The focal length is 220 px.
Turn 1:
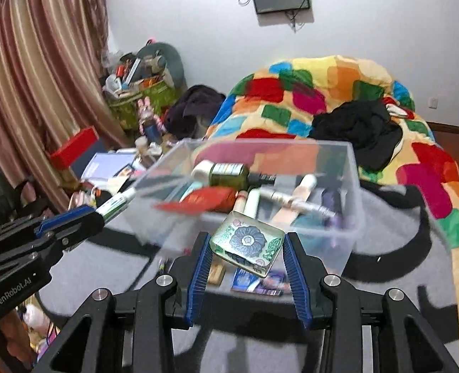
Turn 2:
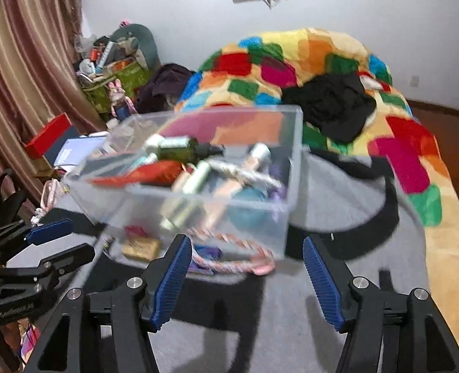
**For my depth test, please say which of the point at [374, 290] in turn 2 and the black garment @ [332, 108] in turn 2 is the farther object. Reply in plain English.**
The black garment @ [332, 108] in turn 2 is the farther one.

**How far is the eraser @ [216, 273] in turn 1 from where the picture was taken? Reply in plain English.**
214 millimeters from the camera.

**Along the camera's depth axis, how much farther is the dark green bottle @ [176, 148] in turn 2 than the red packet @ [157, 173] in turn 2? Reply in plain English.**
53 millimeters more distance.

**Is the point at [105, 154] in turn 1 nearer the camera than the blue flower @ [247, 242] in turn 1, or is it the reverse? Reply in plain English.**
The blue flower @ [247, 242] in turn 1, by the look of it.

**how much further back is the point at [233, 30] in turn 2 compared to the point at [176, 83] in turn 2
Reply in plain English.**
The point at [233, 30] in turn 2 sits 469 millimeters further back.

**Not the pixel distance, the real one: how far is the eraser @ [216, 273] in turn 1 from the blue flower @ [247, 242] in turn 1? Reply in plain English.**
That's roughly 116 millimeters.

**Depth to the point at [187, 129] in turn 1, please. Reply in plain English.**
1072 millimeters, roughly.

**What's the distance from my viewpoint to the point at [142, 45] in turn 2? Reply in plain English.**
Approximately 1471 millimeters.

